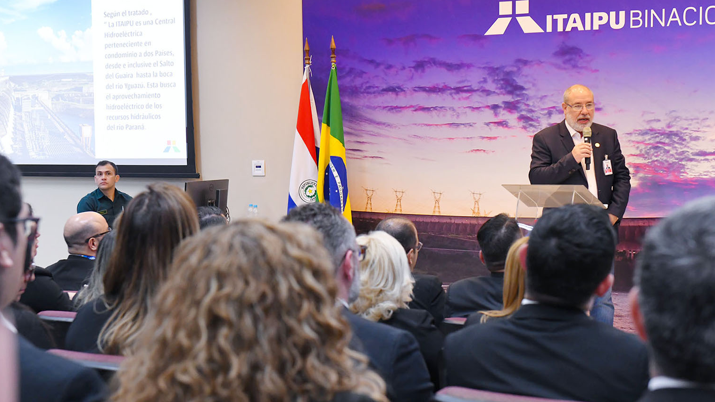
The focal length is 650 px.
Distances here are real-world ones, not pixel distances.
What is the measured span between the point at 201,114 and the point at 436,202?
245 cm

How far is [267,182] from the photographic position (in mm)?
6248

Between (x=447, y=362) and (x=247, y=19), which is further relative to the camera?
(x=247, y=19)

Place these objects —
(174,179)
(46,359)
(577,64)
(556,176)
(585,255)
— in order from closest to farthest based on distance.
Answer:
(46,359)
(585,255)
(556,176)
(577,64)
(174,179)

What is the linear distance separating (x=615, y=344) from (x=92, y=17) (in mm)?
6098

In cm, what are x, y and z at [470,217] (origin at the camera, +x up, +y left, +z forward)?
(-15, -98, 574)

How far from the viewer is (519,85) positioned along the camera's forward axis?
5.51m

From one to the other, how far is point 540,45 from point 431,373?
152 inches

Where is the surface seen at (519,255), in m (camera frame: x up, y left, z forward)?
(-0.18, -0.54, 2.20)

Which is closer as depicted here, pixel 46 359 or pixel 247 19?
pixel 46 359

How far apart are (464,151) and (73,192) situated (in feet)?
13.1

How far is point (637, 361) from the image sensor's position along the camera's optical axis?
1.64 m

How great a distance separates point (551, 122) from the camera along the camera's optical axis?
547 centimetres

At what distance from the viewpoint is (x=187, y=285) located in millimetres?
986

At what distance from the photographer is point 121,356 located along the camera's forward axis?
1.72 metres

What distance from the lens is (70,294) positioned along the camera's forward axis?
331cm

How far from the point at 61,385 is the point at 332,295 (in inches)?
25.2

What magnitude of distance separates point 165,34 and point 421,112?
8.37 ft

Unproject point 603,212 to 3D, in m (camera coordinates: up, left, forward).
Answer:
(-0.03, -0.73, 1.98)

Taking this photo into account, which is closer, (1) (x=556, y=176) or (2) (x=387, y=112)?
(1) (x=556, y=176)

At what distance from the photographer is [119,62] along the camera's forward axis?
629 cm

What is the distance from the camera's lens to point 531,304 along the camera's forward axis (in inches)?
70.2

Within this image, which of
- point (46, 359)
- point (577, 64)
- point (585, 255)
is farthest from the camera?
point (577, 64)
